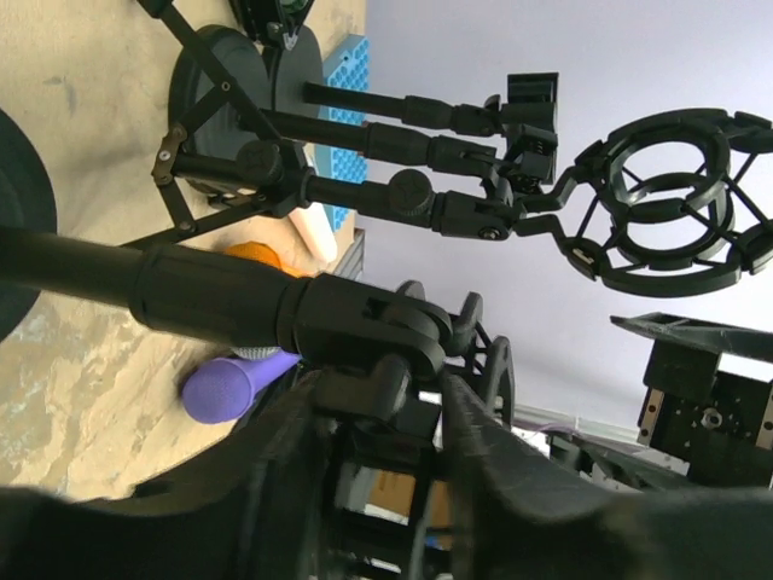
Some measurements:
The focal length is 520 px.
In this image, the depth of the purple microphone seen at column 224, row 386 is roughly 380 millimetres.
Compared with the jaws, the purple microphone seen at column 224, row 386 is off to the left.
